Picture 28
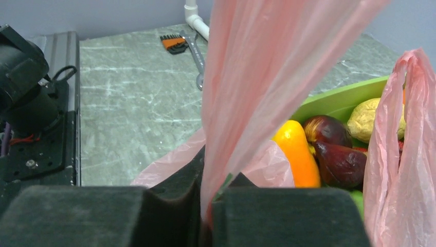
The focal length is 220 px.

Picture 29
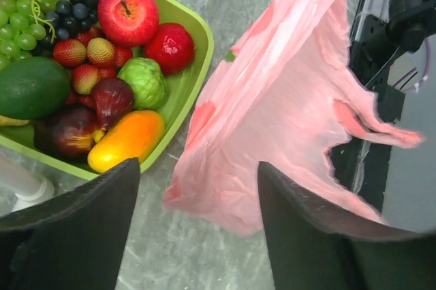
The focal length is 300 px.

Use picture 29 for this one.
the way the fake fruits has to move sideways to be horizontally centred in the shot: right.
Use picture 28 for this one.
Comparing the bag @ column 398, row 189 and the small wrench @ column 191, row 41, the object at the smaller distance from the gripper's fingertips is the bag.
